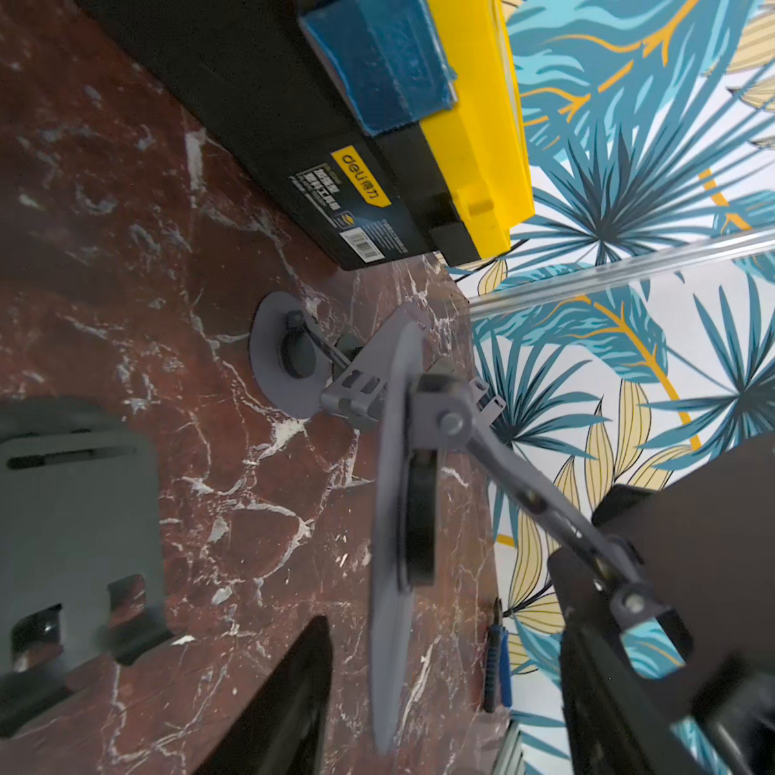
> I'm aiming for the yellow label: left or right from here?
left
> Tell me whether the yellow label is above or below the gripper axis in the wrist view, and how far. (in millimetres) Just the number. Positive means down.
-85
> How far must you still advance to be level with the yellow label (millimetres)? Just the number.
251
